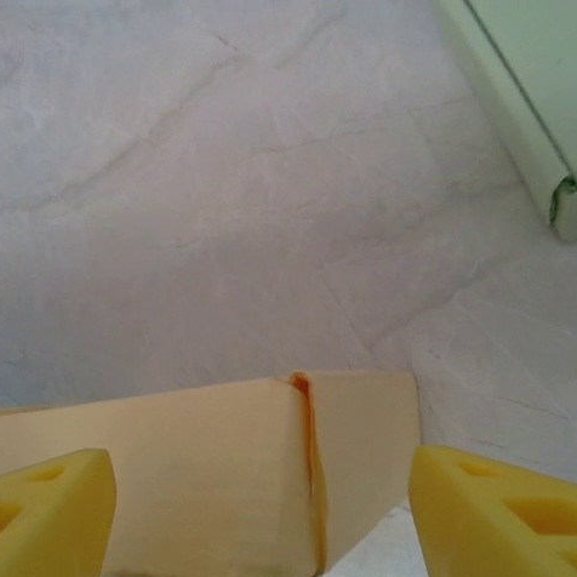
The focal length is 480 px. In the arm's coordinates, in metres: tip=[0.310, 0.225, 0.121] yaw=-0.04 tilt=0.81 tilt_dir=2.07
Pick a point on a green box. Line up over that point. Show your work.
Green box: at (561, 109)
Going straight down, the gripper lands at: (271, 468)
Offset right in the image ~ 0.065 m
Offset up in the image ~ 0.095 m
Image right, in the arm's axes = (cos(yaw), sin(yaw)) = (cos(-0.04), sin(-0.04)) = (0.999, -0.040)
Image up, in the arm's axes = (-sin(yaw), cos(yaw)) = (0.040, 0.999)
Move = offset right * image right + offset up * image up = 0.065 * (0.999, -0.040) + 0.095 * (0.040, 0.999) = (0.069, 0.092) m
New position = tip + move = (0.310, 0.225) + (0.069, 0.092) = (0.379, 0.317) m
Length of the move = sqrt(0.069**2 + 0.092**2) = 0.115 m
Already lined up (within 0.02 m)? 0.115 >= 0.02, so no
